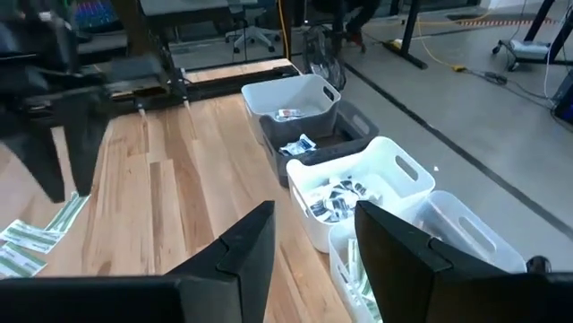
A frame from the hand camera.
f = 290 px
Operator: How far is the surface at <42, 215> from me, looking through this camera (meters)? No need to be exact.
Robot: Somewhere near 0.47 meters.
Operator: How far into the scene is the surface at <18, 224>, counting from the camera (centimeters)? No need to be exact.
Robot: Maybe 46 centimeters.
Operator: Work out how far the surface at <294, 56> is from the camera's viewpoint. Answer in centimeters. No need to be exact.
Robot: About 285 centimeters from the camera.
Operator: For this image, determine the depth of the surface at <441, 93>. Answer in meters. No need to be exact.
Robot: 2.58 meters.
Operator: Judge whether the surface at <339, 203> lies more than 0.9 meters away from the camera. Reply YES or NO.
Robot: NO
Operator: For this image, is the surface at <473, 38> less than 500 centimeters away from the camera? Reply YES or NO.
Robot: YES
